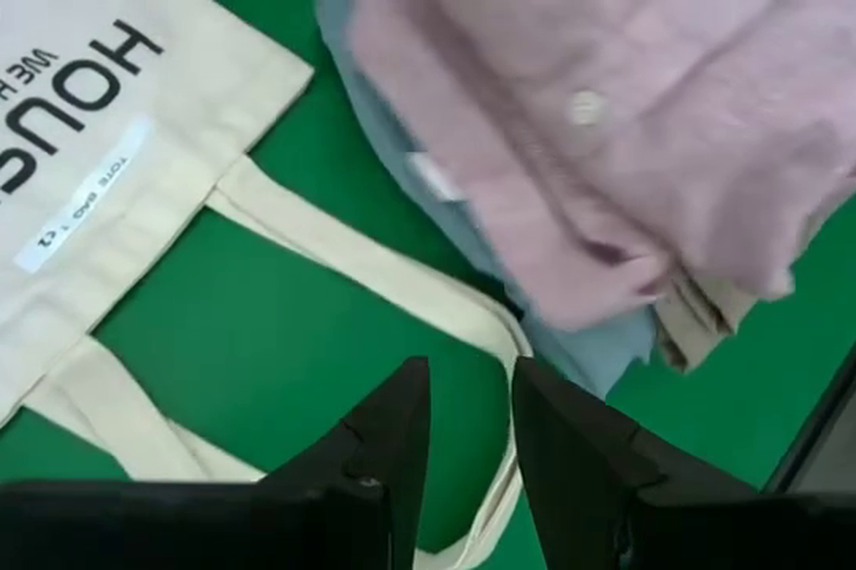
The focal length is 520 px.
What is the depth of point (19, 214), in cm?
25.0
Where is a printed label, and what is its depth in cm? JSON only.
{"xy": [45, 244], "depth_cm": 24.9}
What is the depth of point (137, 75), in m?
0.285
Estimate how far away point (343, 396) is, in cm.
27.3
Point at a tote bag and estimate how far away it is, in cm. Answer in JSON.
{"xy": [83, 105], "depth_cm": 27.2}
